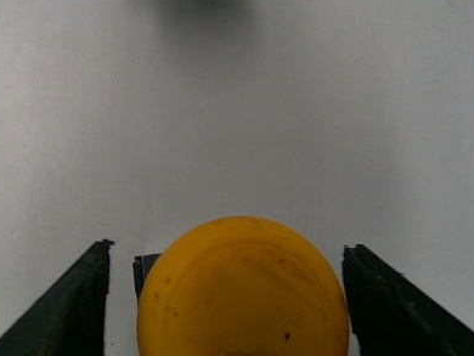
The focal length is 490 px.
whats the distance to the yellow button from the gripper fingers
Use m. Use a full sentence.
From the end effector fingertips to the yellow button it is 0.021 meters.
